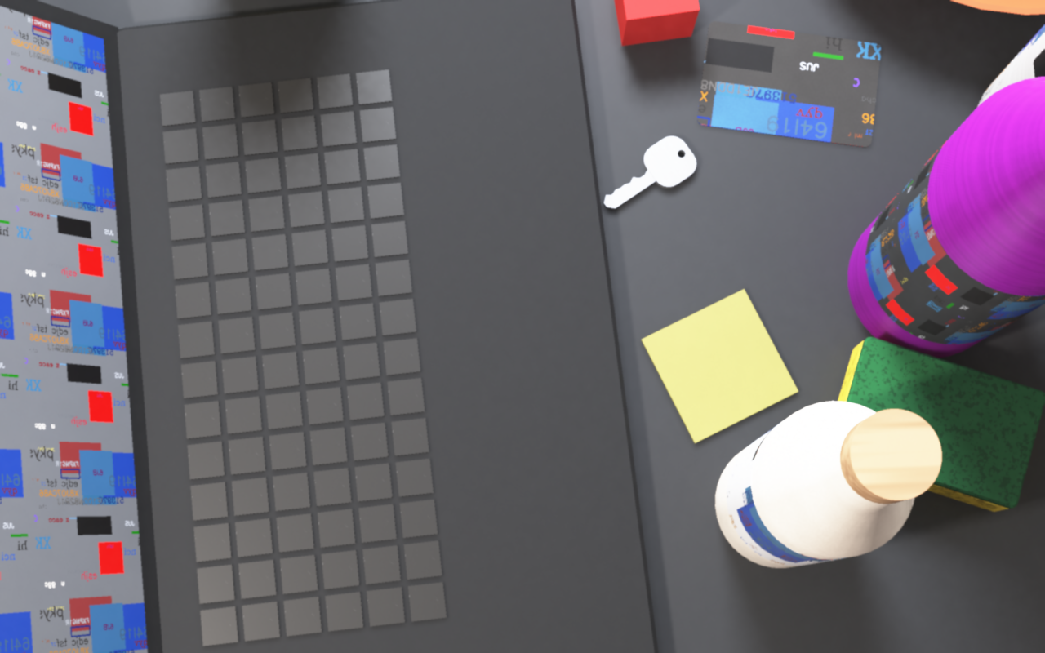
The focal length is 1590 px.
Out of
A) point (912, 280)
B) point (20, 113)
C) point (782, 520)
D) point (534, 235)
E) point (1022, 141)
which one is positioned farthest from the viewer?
point (534, 235)

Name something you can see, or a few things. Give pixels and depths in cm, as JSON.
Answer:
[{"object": "card", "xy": [789, 84], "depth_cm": 78.2}, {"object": "laptop", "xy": [310, 337], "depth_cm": 74.5}]

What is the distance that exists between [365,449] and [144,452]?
10.2cm

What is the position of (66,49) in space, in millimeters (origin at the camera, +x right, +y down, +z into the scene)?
(-213, -129, 741)

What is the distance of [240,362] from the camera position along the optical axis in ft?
2.437

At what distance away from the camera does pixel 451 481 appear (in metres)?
0.734

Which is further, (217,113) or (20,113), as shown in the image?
(217,113)

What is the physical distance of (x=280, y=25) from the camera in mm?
774

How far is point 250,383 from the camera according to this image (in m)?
0.741

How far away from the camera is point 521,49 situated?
77.2 cm

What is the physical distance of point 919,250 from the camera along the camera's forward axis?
640 millimetres

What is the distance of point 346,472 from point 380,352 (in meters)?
0.058

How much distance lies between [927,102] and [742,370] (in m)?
0.164

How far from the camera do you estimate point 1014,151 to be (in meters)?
0.552

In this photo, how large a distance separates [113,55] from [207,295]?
128mm

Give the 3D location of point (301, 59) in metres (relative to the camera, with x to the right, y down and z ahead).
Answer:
(-0.107, -0.129, 0.771)

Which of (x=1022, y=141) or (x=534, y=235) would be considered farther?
(x=534, y=235)

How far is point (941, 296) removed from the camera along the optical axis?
0.652 m
